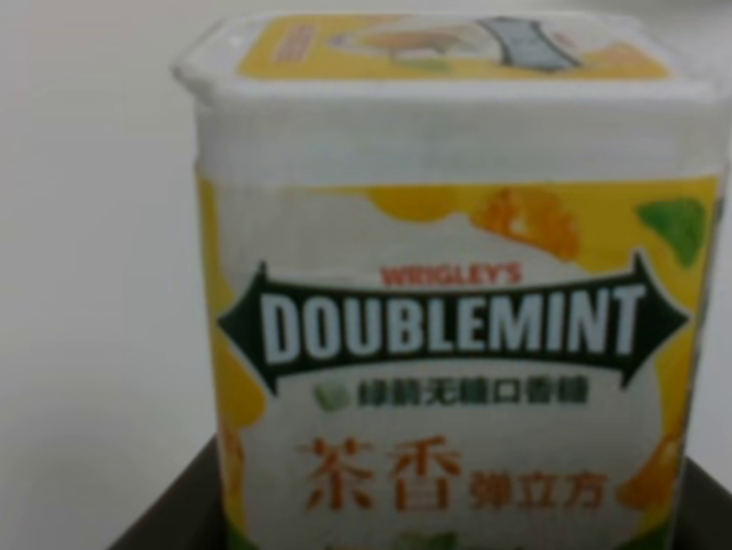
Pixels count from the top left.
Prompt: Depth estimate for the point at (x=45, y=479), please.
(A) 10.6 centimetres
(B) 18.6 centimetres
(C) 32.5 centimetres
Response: C

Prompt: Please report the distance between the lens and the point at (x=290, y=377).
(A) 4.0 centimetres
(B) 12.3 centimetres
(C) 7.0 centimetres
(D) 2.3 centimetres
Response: C

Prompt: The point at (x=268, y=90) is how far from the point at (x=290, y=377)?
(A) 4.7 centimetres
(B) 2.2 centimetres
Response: B

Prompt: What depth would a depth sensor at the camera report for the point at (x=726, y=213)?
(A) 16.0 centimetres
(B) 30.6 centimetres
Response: B

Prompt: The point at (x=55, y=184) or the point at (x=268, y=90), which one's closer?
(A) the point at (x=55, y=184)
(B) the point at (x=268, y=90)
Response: B

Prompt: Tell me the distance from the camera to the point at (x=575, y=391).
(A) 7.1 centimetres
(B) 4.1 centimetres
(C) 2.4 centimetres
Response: A

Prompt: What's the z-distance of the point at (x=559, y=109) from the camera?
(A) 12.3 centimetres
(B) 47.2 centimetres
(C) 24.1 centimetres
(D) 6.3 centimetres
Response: D

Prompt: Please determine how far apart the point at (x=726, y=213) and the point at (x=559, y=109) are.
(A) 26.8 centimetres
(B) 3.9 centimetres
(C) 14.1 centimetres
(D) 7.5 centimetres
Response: A

